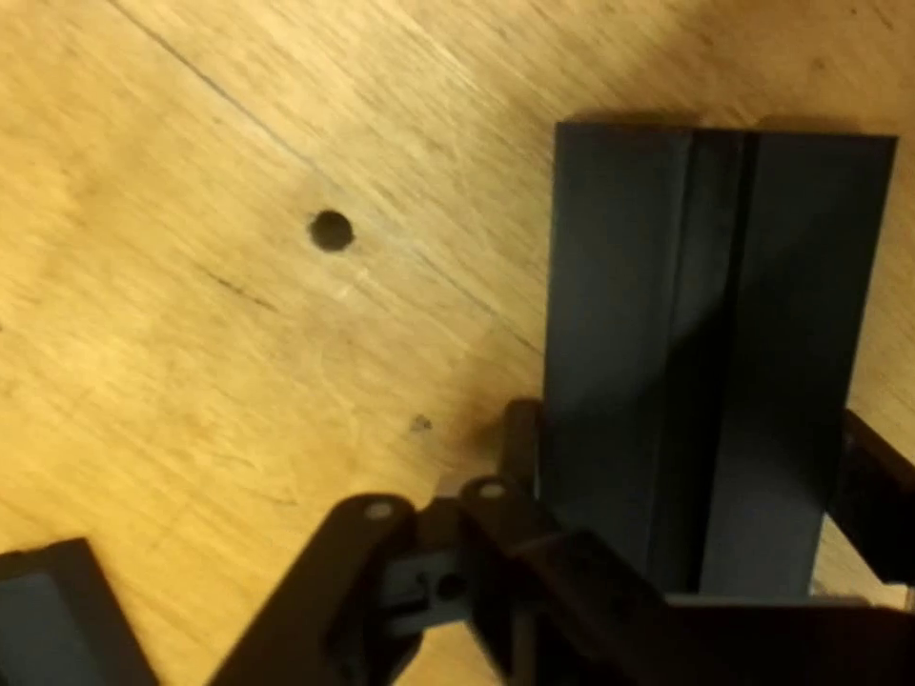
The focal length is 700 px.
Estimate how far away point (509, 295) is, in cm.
15.7
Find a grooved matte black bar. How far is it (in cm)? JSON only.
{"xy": [713, 241], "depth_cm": 13.6}
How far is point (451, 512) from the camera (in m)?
0.123
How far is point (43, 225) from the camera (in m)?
0.155
